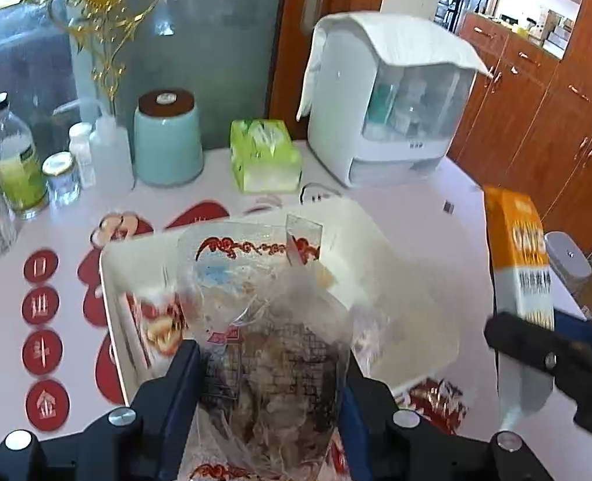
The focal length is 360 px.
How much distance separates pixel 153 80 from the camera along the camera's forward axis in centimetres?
52.2

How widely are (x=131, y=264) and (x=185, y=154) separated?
0.723 ft

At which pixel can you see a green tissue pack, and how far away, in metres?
[263, 153], 0.531 metres

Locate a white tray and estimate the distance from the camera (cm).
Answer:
(400, 307), 40.0 cm

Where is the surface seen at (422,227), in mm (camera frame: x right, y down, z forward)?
(217, -23, 587)

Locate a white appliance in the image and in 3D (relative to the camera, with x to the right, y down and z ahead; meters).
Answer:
[388,98], at (0.147, -0.221, 0.516)

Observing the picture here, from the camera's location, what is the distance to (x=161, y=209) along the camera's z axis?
505 mm

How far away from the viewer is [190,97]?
0.493 meters

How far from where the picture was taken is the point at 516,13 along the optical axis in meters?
1.568

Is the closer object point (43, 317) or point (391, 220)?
point (43, 317)

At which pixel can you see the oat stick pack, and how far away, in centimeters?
[520, 285], 14.5 centimeters

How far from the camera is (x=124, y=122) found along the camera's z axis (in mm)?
541

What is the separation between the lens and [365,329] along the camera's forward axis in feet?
1.240

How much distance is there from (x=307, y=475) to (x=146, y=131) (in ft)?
1.614

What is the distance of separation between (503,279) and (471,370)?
32.3 cm

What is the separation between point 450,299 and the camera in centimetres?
48.6

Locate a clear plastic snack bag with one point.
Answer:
[261, 325]

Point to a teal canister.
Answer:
(167,138)

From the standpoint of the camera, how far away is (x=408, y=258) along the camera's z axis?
52.7cm

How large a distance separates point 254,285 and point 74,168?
0.500 m

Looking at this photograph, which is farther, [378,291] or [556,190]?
[556,190]

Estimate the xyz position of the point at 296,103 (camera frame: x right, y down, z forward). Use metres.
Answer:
(0.005, -0.263, 0.656)

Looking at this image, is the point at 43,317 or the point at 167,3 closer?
the point at 43,317
